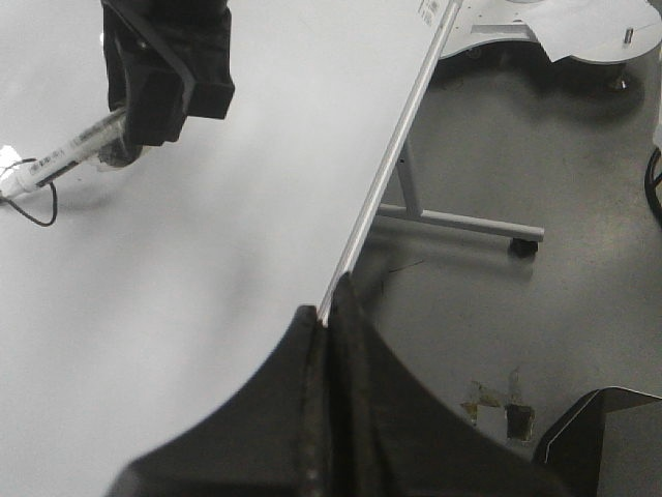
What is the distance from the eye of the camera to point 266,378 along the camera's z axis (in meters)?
0.087

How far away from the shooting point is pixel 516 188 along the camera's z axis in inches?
52.81

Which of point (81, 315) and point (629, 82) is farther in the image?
point (629, 82)

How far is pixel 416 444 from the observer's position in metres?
0.065

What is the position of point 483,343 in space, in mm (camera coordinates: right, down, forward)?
(335, 260, 1125)

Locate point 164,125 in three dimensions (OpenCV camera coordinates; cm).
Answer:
(-9.4, -5.6, 28.8)

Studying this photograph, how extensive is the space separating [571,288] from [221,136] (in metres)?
0.992

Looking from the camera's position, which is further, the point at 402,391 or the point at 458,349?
the point at 458,349

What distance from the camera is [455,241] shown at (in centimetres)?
129.3

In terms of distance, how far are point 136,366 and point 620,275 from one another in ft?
3.652

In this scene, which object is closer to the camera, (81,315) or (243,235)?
(81,315)

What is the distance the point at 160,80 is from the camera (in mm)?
263

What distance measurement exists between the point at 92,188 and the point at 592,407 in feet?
2.810

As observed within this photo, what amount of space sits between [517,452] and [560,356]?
22.1 cm

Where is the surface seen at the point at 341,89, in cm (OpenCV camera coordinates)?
(1.0, -13.6, 50.7)

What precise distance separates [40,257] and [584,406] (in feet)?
2.887

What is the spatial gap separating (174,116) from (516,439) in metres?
0.965

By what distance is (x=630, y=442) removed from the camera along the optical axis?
0.684m

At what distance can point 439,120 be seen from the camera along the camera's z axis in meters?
1.551

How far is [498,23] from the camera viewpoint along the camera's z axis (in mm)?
1523

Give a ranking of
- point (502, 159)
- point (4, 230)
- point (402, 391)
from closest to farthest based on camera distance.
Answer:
point (402, 391) < point (4, 230) < point (502, 159)

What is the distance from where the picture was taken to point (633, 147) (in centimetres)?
132.5

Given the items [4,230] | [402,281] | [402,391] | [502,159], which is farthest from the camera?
[502,159]
